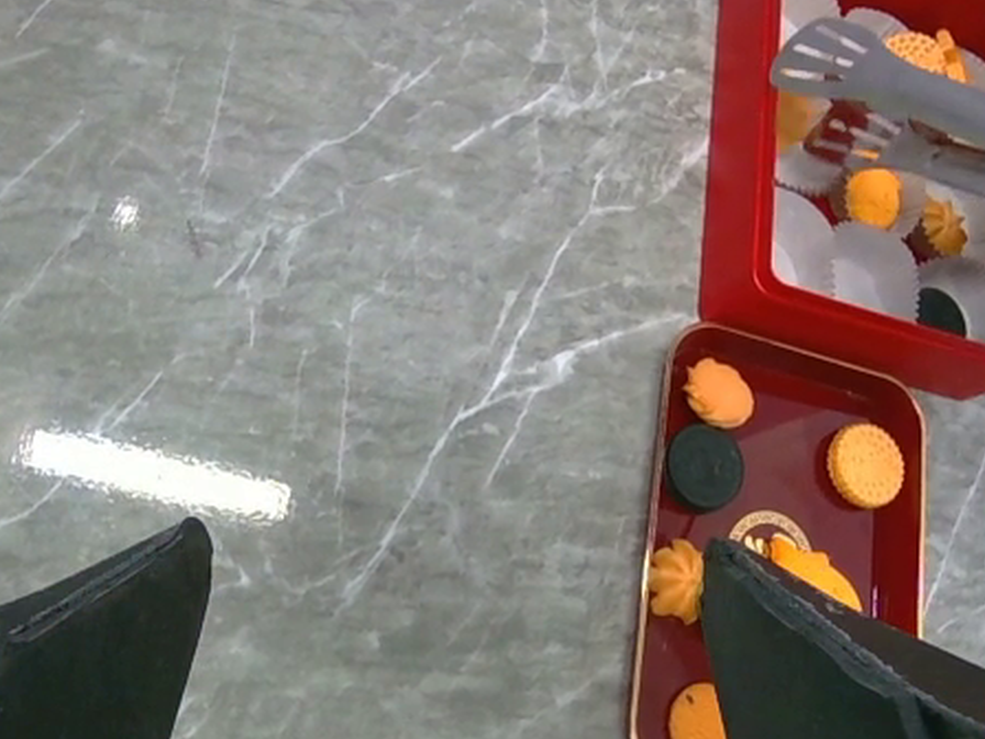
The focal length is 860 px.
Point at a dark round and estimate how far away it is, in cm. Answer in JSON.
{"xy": [702, 456], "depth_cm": 45.0}
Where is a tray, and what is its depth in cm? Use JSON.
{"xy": [810, 394], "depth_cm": 49.5}
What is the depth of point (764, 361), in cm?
48.6
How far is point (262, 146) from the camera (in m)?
0.432
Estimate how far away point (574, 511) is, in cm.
43.9
